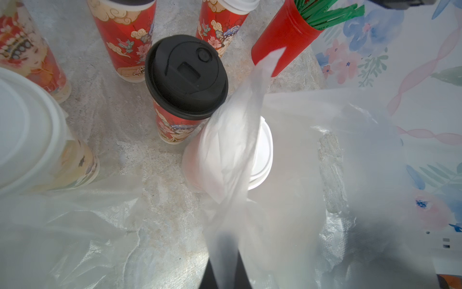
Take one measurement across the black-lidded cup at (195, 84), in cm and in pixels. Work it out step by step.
Real size ≈ 7.9 cm
Opposite edges: (151, 95), (227, 77)
Size in pixels = √((227 - 151)² + (95 - 77)²) = 78 px
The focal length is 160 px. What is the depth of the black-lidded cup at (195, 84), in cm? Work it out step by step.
Distance = focal length · real size / size in pixels = 160 · 7.9 / 78 = 16.2 cm
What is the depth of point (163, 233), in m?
0.278
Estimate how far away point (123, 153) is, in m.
0.277
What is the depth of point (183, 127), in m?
0.210
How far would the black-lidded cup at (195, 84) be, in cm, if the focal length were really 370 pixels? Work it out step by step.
Distance = focal length · real size / size in pixels = 370 · 7.9 / 78 = 37.5 cm
